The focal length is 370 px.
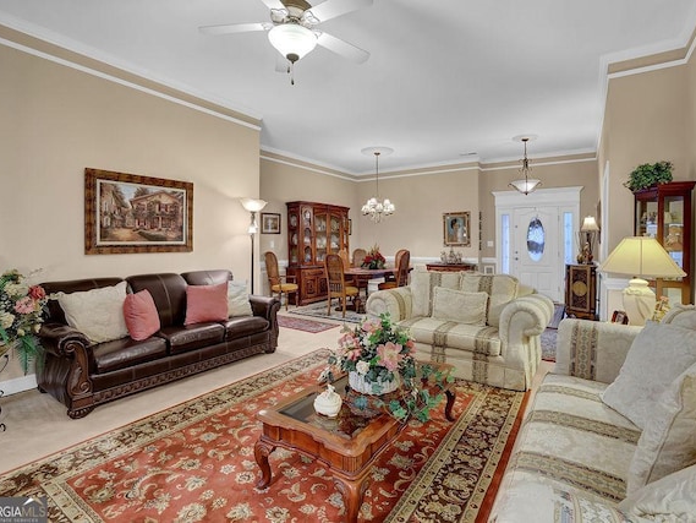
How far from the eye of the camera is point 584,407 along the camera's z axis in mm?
1802

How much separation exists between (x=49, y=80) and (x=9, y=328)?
7.29 ft

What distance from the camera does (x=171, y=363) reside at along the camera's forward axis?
335 cm

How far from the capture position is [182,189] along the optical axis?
4510 millimetres

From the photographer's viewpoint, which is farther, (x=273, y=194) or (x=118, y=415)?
(x=273, y=194)

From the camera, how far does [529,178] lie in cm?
758

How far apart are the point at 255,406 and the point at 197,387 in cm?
72

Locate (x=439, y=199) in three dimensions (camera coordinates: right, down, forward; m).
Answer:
(2.08, -1.40, 8.35)

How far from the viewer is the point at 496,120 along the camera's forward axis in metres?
5.54

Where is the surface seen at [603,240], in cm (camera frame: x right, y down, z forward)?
(295, -24, 421)

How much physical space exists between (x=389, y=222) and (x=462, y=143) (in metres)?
2.79

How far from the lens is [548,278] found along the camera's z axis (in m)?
7.49

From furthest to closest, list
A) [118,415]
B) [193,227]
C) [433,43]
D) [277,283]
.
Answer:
[277,283] > [193,227] > [433,43] > [118,415]

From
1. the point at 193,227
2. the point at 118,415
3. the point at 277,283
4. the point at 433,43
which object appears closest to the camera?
the point at 118,415

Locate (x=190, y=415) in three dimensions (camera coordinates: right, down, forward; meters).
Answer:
(-1.16, 1.13, 2.80)

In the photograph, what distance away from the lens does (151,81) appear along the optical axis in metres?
4.18

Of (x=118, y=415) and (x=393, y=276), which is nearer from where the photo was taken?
(x=118, y=415)

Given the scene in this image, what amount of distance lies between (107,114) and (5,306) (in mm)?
2104

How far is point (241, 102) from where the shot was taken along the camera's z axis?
4.98m

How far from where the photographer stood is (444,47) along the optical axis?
349 cm

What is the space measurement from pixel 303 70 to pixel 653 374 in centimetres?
396

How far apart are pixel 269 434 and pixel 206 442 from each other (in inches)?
30.9

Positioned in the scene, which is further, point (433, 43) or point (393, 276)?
point (393, 276)
